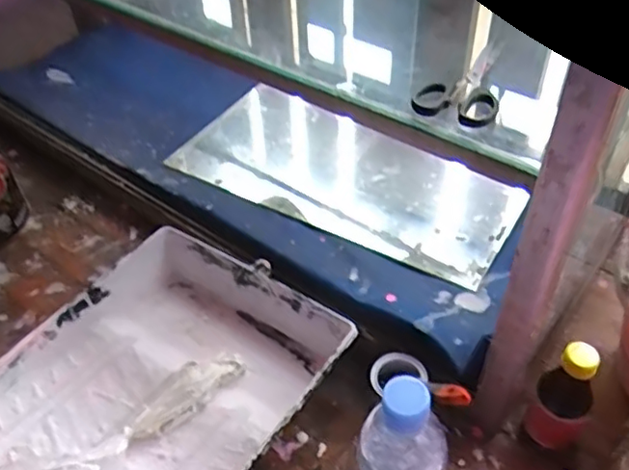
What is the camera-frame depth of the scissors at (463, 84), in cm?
54.7
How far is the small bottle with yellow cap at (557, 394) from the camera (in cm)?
60.0
